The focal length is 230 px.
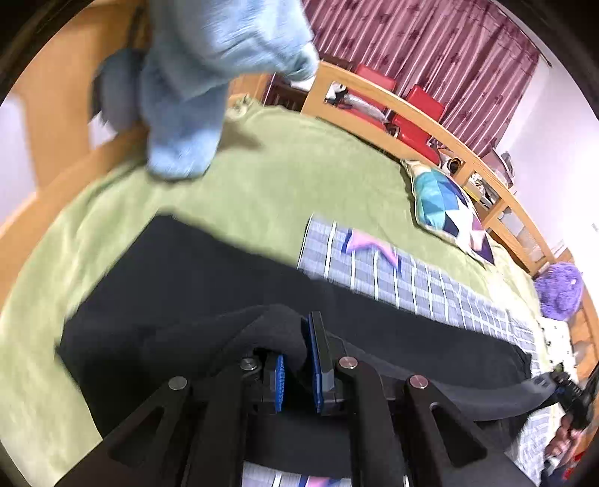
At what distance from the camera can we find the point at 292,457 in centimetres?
13.0

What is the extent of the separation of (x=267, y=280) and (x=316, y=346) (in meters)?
0.172

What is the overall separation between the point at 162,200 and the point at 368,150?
0.673m

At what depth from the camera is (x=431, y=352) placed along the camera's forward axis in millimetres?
272

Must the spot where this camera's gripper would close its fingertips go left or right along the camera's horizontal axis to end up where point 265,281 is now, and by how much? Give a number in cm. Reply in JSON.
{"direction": "left", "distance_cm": 3.4}

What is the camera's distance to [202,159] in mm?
336

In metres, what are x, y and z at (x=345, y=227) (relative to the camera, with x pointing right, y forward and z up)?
(0.084, 0.387, 0.056)

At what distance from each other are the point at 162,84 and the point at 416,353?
22.00 inches

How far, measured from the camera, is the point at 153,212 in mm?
270

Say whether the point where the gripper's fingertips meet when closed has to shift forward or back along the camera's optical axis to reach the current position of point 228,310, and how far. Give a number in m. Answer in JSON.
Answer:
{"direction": "forward", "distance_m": 0.090}

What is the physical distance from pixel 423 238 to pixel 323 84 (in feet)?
2.003

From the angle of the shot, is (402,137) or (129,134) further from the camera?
(402,137)

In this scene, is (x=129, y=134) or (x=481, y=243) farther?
(x=481, y=243)

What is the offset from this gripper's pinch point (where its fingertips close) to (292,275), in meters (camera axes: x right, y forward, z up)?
(-0.004, 0.137, 0.017)

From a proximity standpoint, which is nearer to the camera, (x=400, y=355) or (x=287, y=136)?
(x=400, y=355)

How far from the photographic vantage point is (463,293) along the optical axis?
416 millimetres

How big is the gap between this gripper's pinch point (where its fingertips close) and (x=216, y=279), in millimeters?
136

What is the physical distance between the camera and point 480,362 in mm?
292

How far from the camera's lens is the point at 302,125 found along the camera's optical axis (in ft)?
2.139

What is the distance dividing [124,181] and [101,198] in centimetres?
5.1

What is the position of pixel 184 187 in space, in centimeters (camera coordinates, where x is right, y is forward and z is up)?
(-17.5, 31.9, 11.3)

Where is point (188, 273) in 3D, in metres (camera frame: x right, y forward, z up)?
(-0.115, 0.228, -0.014)

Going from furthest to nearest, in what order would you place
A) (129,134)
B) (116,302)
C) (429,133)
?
(429,133)
(129,134)
(116,302)

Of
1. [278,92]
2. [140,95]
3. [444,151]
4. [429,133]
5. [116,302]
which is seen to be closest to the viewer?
[116,302]

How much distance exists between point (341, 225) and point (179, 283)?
278 millimetres

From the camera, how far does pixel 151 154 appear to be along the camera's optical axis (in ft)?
0.938

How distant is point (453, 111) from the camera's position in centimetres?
142.8
